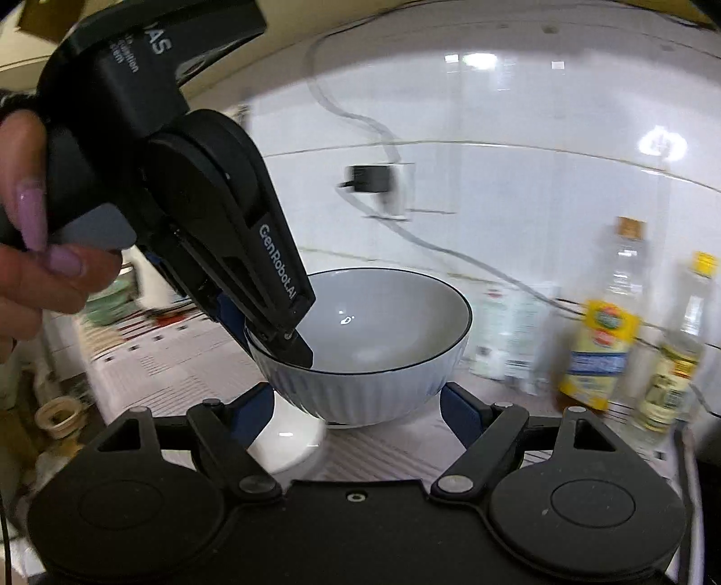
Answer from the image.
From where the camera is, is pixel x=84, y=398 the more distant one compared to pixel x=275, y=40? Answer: Yes
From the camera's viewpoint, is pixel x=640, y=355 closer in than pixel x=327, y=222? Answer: Yes
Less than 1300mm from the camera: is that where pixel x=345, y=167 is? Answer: Yes
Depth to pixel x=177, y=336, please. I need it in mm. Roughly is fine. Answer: 590mm
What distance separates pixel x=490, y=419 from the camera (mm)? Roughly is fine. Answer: 96mm
